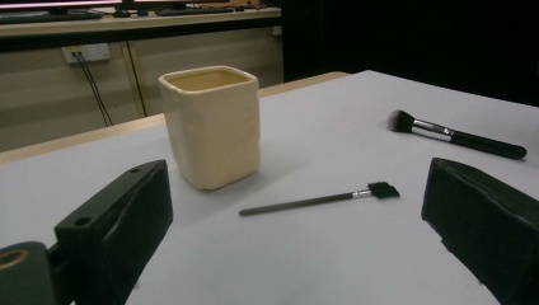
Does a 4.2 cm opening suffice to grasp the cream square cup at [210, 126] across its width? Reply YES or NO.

NO.

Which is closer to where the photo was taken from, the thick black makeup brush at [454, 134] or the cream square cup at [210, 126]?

The cream square cup.

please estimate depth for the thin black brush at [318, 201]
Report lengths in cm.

Roughly 27.4 cm.

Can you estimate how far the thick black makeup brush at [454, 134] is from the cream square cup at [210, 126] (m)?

Roughly 0.325 m.

